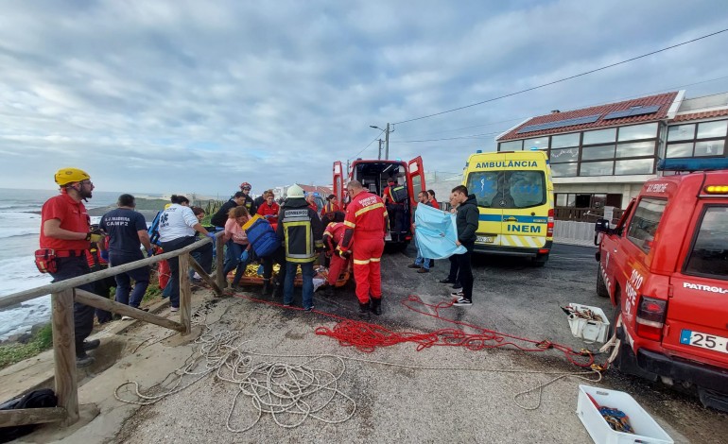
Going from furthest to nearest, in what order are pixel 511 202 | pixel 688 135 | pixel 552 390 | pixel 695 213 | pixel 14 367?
pixel 688 135, pixel 511 202, pixel 14 367, pixel 552 390, pixel 695 213

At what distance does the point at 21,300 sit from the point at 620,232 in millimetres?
5659

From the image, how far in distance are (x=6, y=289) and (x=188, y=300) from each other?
42.1 feet

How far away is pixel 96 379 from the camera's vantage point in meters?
2.74

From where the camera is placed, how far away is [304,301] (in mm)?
4281

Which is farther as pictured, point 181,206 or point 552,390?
point 181,206

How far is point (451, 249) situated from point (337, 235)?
2063 mm

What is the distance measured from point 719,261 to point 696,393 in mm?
1349

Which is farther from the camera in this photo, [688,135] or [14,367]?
[688,135]

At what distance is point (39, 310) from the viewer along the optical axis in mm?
8359

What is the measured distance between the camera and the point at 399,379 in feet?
9.18

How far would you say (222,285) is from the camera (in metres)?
4.93

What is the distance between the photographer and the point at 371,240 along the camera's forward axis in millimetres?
4012

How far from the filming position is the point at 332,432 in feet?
7.21

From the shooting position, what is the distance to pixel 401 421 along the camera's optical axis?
229 cm

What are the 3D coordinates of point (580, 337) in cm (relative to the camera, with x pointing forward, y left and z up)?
(357, -243, -130)

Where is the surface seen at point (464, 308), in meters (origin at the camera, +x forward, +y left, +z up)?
(4.58, -1.45, -1.25)

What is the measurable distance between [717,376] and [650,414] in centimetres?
63

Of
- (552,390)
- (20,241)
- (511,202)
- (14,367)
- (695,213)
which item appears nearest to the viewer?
(695,213)

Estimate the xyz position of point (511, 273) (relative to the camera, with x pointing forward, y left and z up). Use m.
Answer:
(6.61, -3.07, -1.07)

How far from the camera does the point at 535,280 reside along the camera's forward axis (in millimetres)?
6125

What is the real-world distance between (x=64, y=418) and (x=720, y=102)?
23820mm

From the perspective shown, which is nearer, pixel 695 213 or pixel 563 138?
pixel 695 213
